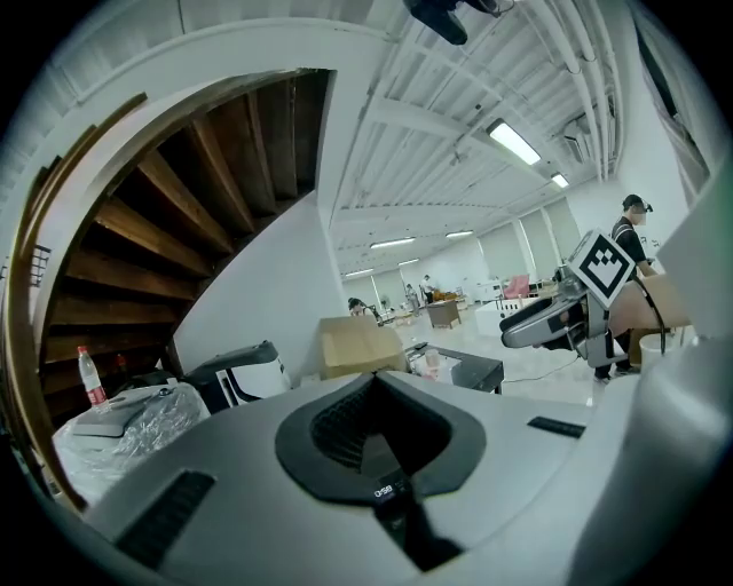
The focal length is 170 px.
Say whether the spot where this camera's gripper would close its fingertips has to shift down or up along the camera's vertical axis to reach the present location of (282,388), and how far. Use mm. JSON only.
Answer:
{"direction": "down", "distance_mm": 657}

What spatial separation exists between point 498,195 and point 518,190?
510 millimetres

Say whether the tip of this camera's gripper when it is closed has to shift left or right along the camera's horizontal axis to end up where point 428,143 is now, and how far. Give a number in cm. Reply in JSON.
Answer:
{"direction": "right", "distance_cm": 63.1}

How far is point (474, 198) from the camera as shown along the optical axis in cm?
295.8

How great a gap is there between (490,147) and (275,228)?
2.40 m

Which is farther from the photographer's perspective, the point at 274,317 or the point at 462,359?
the point at 274,317

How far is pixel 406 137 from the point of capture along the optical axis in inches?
52.00

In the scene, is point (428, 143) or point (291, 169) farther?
point (428, 143)

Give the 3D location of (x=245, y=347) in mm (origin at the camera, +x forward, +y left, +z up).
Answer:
(1282, 1065, -508)

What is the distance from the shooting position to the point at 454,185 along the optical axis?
241.0 centimetres

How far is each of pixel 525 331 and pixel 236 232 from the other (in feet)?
5.89

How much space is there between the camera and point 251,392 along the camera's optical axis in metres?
0.89

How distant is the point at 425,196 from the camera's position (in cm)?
261.5

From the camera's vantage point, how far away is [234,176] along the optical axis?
846mm

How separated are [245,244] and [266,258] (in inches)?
8.93

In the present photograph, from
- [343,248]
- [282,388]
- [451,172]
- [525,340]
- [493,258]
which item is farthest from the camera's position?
[493,258]

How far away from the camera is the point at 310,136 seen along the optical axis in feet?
3.39

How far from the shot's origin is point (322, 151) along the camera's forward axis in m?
1.06

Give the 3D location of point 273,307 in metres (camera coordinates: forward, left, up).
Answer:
(1.458, 0.865, -0.166)

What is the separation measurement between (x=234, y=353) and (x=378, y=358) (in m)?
1.03

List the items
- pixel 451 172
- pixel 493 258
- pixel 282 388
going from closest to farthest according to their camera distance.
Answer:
pixel 282 388, pixel 451 172, pixel 493 258

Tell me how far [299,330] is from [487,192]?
3.98 metres

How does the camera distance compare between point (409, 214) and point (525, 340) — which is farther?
point (409, 214)

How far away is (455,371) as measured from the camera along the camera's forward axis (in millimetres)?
1049

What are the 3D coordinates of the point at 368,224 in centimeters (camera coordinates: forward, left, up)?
(320.4, -0.4, 124.1)

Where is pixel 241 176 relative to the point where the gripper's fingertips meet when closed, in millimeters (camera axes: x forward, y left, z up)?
(764, 850, 802)

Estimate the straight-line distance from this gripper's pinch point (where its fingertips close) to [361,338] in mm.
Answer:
1126
